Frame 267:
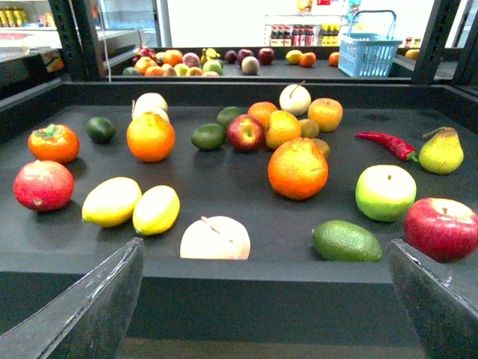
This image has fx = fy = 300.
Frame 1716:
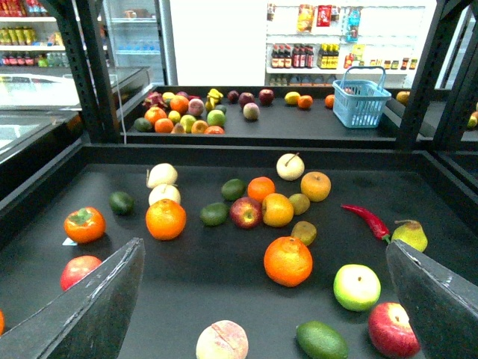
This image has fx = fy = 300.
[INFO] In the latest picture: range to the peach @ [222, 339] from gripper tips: 41 cm
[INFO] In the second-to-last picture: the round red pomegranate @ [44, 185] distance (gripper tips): 44 cm
